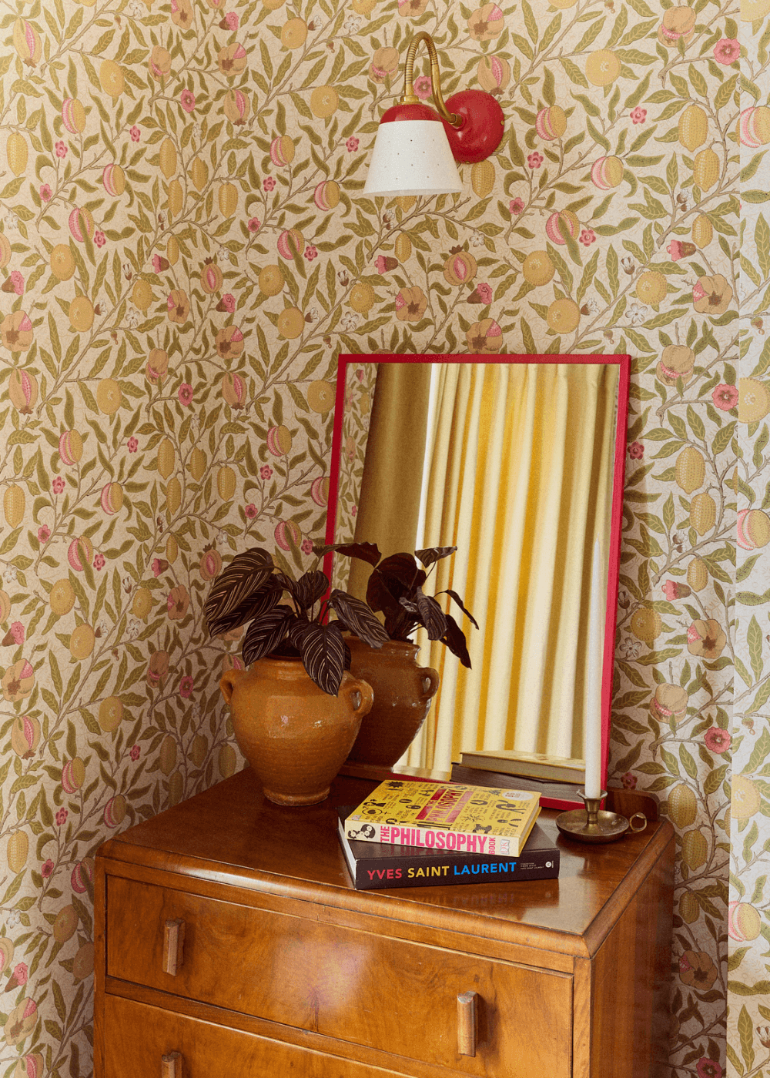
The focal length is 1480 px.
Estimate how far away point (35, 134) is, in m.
1.776
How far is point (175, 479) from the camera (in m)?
2.101
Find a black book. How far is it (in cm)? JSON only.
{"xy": [441, 862], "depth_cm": 164.4}
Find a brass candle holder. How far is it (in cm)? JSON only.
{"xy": [597, 821], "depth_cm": 176.3}
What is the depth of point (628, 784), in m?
1.934
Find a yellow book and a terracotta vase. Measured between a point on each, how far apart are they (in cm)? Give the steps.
Yellow book: at (446, 816), depth ≈ 169.1 cm
Terracotta vase: at (293, 727), depth ≈ 178.0 cm
Gap across the image ≈ 20.2 cm
Depth gap = 178.0 - 169.1 = 8.9 cm
Total distance = √(gap across the image² + depth gap²) = √(20.2² + 8.9²) = 22.1 cm
